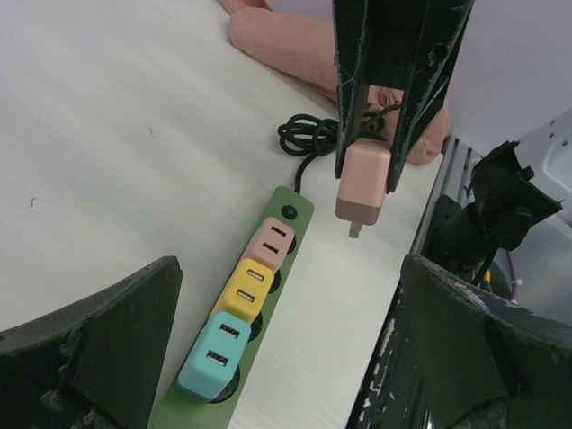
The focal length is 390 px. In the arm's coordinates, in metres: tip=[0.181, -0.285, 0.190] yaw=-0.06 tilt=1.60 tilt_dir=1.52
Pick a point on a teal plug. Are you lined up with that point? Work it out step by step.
Teal plug: pixel (211, 363)
Going straight down, the gripper lands at: (218, 357)
Error right in the picture ≈ -0.003 m
Error up in the picture ≈ -0.004 m
Picture right, in the arm's axes = (cos(yaw), sin(yaw)) = (cos(-0.06), sin(-0.06)) = (0.998, -0.060)
Picture up, in the arm's axes = (-sin(yaw), cos(yaw)) = (0.060, 0.998)
Move = error right × picture right + error up × picture up = -0.003 × (0.998, -0.060) + (-0.004) × (0.060, 0.998) = (-0.003, -0.004) m
Goal = tip + move = (0.181, -0.285) + (-0.003, -0.004) = (0.178, -0.289) m
Length of the move = √((-0.003)² + (-0.004)²) = 0.005 m
Lined up (within 0.02 m)? 0.005 < 0.02, so yes
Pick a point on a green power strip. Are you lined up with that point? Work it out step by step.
Green power strip: pixel (179, 402)
Going straight down, the gripper lands at: (218, 357)
Error right in the picture ≈ -0.010 m
Error up in the picture ≈ -0.014 m
Picture right, in the arm's axes = (cos(yaw), sin(yaw)) = (cos(-0.06), sin(-0.06)) = (0.998, -0.060)
Picture up, in the arm's axes = (-sin(yaw), cos(yaw)) = (0.060, 0.998)
Move = error right × picture right + error up × picture up = -0.010 × (0.998, -0.060) + (-0.014) × (0.060, 0.998) = (-0.011, -0.013) m
Goal = tip + move = (0.181, -0.285) + (-0.011, -0.013) = (0.170, -0.298) m
Length of the move = √((-0.011)² + (-0.013)²) = 0.017 m
Lined up (within 0.02 m)? 0.017 < 0.02, so yes
